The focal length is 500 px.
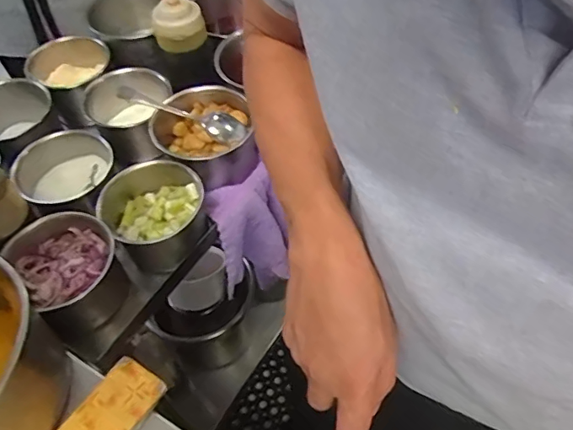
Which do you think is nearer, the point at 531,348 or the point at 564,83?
the point at 564,83

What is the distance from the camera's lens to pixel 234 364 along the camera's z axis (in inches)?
44.79

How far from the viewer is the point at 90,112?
74.1 cm

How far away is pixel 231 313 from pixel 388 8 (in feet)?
2.965

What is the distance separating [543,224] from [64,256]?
534 mm

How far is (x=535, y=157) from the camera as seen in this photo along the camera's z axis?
20.0 cm

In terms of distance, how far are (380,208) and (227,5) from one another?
70.9 centimetres

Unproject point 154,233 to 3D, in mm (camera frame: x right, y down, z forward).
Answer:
(-164, 23, 638)

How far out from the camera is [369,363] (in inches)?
13.12

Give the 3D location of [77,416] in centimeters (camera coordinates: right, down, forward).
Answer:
(-19.0, 18.3, 46.9)

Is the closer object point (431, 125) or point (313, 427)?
point (431, 125)

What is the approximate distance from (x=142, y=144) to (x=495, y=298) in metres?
0.576

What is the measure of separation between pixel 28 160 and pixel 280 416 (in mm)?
864

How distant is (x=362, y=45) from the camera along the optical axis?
9.27 inches

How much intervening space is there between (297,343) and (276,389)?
0.984 m

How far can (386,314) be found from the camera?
34.4cm

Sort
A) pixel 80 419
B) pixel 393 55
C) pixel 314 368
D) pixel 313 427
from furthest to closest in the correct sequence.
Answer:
1. pixel 313 427
2. pixel 80 419
3. pixel 314 368
4. pixel 393 55

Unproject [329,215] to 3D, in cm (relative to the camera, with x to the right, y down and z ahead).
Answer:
(3.1, 0.0, 35.9)

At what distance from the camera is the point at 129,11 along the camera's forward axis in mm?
851

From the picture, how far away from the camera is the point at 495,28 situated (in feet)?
0.601

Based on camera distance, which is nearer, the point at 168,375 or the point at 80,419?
the point at 80,419

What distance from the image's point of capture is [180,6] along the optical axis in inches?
27.37

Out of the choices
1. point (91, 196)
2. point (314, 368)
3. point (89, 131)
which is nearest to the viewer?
point (314, 368)
